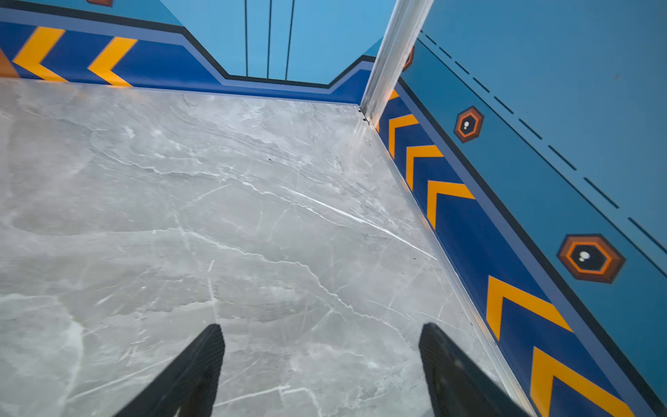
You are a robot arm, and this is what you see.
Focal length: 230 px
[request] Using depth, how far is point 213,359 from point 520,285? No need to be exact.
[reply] Roughly 34 cm.
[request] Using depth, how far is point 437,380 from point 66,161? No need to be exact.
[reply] Roughly 40 cm.
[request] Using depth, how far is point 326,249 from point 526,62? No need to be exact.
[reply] Roughly 31 cm.
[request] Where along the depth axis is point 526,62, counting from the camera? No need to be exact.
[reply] Roughly 26 cm.
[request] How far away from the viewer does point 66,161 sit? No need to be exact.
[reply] Roughly 27 cm.
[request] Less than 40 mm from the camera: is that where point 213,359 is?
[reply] No.
